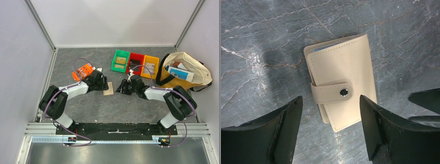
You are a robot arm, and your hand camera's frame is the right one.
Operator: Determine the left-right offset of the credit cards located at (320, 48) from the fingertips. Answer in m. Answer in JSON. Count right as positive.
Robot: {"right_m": -0.010}
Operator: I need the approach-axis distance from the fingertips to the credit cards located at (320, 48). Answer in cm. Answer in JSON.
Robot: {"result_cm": 3.8}
